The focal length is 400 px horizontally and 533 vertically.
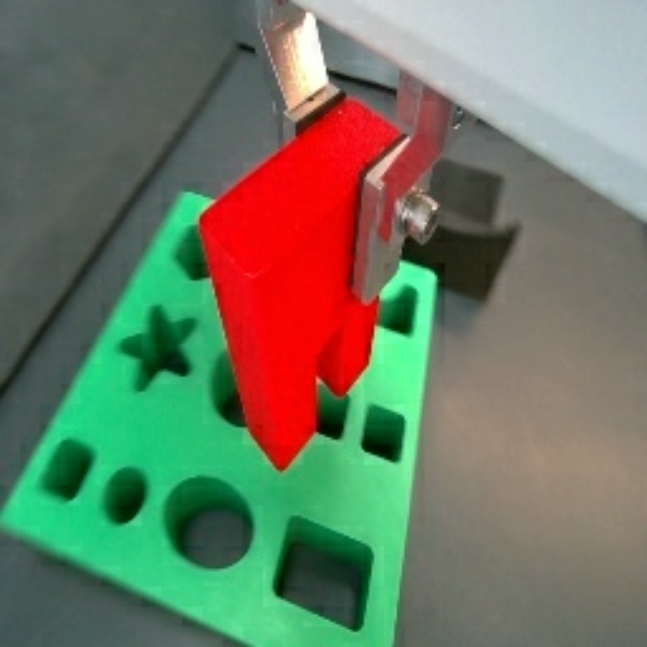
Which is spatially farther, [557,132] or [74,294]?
[74,294]

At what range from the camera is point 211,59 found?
1.799ft

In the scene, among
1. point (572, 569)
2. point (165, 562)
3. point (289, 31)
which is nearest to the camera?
point (289, 31)

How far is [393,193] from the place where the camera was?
113 millimetres

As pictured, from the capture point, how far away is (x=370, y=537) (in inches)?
9.22

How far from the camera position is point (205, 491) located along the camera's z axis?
0.26 metres

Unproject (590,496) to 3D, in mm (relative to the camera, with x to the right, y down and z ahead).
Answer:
(211, 98, 301)

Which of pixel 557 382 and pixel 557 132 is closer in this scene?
pixel 557 132

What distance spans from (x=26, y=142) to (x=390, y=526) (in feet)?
1.63

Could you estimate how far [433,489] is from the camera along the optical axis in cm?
29.9

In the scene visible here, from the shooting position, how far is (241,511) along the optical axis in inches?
10.54

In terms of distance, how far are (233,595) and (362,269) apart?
164 millimetres

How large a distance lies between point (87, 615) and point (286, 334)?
232 mm

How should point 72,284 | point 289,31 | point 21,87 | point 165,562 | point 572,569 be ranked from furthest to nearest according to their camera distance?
point 21,87
point 72,284
point 572,569
point 165,562
point 289,31

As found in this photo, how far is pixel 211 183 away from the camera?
0.44 m

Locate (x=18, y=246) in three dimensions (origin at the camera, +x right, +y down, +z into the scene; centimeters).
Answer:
(-28.8, -5.8, 38.0)

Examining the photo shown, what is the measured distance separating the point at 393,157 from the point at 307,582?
0.23 m

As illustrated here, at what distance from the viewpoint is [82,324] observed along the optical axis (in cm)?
34.8

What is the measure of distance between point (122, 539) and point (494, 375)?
0.980ft

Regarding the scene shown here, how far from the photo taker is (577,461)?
1.028 feet

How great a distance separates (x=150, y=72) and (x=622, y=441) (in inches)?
24.09

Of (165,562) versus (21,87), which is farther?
(21,87)

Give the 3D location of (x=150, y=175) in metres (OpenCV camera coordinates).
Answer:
(-0.185, -0.127, 0.441)
